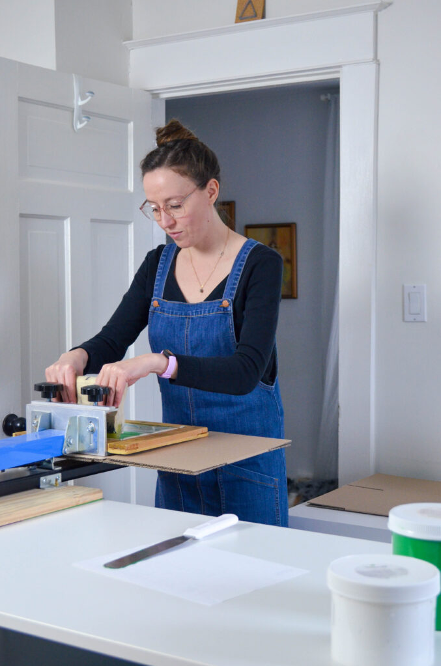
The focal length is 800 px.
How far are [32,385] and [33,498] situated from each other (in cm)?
120

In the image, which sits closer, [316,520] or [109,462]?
[109,462]

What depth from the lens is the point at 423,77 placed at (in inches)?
100

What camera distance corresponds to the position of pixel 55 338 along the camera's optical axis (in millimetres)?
2646

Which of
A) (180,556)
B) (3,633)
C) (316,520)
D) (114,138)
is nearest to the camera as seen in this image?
(180,556)

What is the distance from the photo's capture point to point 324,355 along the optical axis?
4731 mm

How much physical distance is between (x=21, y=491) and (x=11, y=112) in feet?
4.55

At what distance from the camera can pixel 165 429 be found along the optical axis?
1673 millimetres

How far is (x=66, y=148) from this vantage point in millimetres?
2660

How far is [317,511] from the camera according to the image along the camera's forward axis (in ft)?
7.91

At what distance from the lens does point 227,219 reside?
2.13 meters

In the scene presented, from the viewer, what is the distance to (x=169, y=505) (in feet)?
5.84

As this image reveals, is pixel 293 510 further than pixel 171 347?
Yes

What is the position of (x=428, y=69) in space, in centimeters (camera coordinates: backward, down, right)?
(-254, -84, 67)

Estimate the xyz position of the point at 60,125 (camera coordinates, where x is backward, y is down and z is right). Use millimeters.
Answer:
(-2627, -686, -529)

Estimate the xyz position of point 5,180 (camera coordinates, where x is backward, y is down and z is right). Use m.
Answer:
(-2.41, -0.46, -0.65)

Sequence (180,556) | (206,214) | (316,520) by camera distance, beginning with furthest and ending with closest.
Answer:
(316,520), (206,214), (180,556)

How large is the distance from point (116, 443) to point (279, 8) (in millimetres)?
1872

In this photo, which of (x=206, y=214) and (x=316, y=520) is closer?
(x=206, y=214)

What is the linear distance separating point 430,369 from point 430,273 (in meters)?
0.32

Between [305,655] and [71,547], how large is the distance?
0.48 metres

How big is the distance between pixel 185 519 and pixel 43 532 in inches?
9.4

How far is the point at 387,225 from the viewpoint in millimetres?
2664
